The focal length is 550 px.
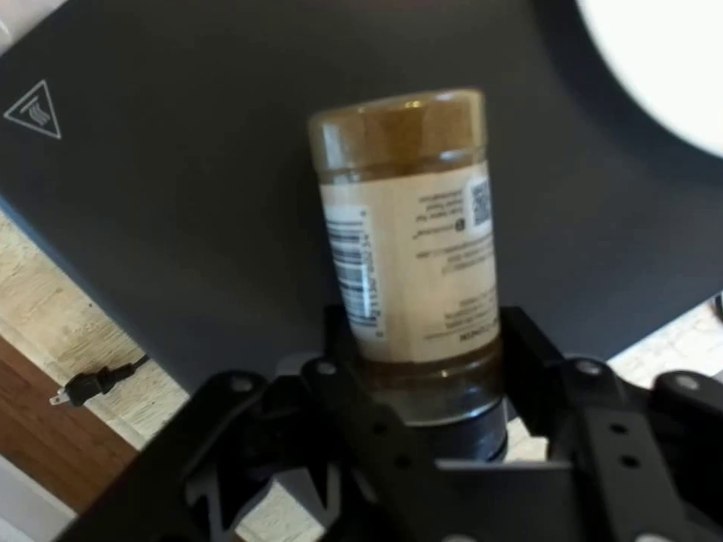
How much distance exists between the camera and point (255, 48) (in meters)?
0.156

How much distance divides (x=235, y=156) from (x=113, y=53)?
0.044m

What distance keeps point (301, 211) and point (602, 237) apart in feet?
0.329

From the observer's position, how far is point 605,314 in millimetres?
201

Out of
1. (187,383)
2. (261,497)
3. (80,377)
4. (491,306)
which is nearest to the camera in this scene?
(261,497)

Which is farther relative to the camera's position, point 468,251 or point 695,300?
point 695,300

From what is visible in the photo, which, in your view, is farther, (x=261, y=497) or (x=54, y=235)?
(x=54, y=235)

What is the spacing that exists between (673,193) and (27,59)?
0.200m

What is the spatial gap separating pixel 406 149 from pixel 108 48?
0.303ft

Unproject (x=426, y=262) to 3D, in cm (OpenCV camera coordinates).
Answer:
(1.5, -0.2, 13.3)

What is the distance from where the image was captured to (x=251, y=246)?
0.178 m

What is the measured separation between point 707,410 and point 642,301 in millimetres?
94

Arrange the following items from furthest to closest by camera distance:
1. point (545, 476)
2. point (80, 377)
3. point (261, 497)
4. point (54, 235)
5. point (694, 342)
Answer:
point (694, 342) → point (80, 377) → point (54, 235) → point (261, 497) → point (545, 476)

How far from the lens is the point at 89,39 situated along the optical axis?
0.490ft

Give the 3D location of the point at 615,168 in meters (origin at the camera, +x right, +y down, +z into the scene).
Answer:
(0.080, -0.033, 0.181)

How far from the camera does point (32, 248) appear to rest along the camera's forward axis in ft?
1.206

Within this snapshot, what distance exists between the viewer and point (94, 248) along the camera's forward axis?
172 mm

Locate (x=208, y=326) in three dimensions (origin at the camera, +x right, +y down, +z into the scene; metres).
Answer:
(-0.053, 0.019, 0.186)

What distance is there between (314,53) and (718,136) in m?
0.119

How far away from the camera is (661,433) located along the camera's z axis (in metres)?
0.120

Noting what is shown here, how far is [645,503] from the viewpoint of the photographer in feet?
0.261

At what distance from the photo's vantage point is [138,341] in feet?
0.615

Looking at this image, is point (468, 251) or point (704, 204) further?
point (704, 204)
